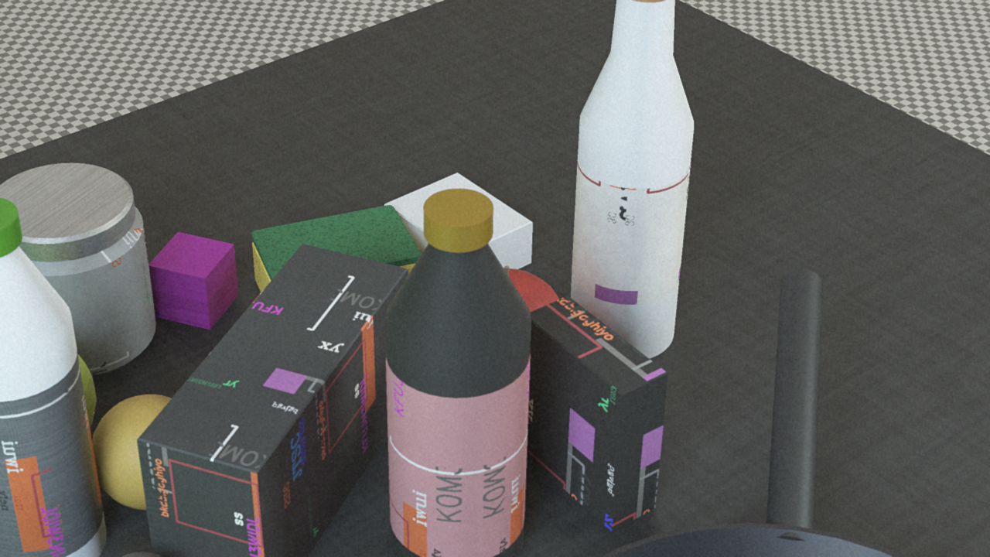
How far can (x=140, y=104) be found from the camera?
2.666 metres

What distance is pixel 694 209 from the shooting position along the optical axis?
3.542ft

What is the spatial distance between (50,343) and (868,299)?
0.491 meters

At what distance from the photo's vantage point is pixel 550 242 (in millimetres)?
1047

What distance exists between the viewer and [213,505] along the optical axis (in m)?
0.764

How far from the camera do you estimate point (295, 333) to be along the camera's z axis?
82.3 cm

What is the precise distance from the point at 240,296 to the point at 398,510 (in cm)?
24.1

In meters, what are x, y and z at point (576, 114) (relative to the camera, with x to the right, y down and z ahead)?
(0.056, -0.113, 1.174)

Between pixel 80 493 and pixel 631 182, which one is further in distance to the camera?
pixel 631 182

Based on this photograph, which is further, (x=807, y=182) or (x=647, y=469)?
(x=807, y=182)

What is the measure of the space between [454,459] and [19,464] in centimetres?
19.4

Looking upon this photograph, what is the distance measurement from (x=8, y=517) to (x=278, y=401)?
0.440 feet

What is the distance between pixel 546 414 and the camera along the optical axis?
85.4 cm

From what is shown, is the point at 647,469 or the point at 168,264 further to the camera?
the point at 168,264

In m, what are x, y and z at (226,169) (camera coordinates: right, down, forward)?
(-0.175, -0.071, 1.109)

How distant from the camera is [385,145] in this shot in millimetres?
1136

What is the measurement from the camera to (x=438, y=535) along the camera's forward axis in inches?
31.21
